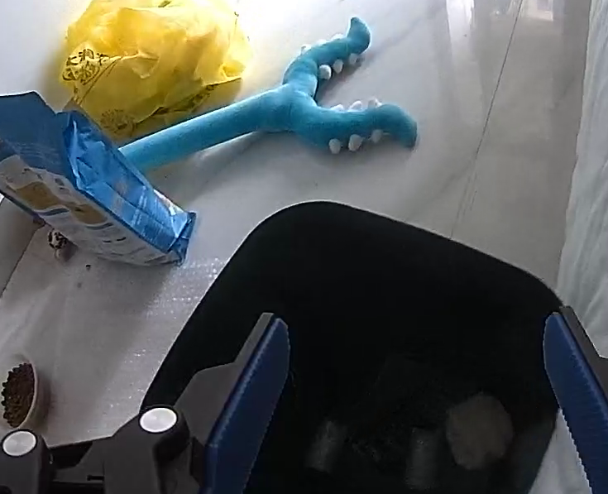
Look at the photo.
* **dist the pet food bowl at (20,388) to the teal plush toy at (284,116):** 59 cm
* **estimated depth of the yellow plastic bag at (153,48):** 76 cm
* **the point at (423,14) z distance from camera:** 82 cm
